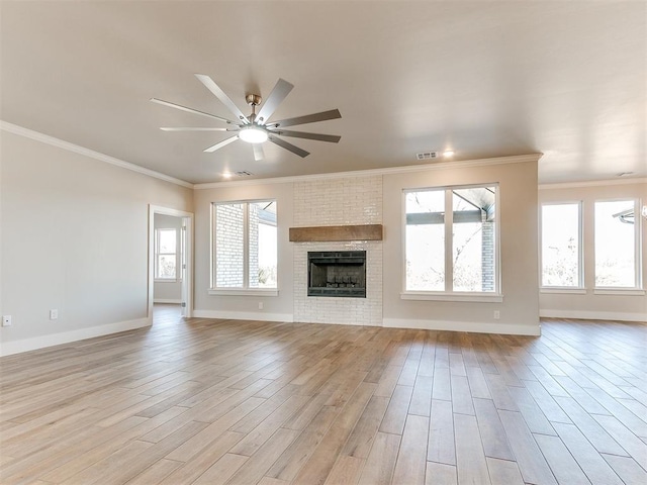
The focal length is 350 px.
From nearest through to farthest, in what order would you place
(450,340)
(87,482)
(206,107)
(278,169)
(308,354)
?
1. (87,482)
2. (206,107)
3. (308,354)
4. (450,340)
5. (278,169)

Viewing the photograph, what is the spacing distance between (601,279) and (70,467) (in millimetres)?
8410

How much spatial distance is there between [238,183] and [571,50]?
563 centimetres

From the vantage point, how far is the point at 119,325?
550cm

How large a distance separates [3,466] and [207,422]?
1.05 m

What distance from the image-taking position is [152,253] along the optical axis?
608 cm

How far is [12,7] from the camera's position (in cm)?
217

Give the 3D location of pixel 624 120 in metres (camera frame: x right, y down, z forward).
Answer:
(3.40, -1.38, 3.92)

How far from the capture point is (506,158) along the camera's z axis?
531 centimetres

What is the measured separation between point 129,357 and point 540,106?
5.24 metres

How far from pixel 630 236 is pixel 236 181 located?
25.5 ft

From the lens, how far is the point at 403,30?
2375 mm

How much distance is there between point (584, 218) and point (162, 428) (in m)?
7.93

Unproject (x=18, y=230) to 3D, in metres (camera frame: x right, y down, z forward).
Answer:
(-3.67, -0.14, 4.17)

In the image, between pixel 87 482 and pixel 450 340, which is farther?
pixel 450 340

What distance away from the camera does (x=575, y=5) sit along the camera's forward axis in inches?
84.1

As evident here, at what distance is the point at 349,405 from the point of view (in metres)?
2.65

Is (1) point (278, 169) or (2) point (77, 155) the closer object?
(2) point (77, 155)

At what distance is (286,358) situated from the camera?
3957 millimetres

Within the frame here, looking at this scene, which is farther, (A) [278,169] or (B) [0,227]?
(A) [278,169]

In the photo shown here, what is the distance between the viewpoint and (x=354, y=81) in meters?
3.05

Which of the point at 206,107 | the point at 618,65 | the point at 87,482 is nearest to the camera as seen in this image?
the point at 87,482

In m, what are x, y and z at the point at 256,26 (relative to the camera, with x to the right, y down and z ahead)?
(-0.46, -1.46, 2.35)
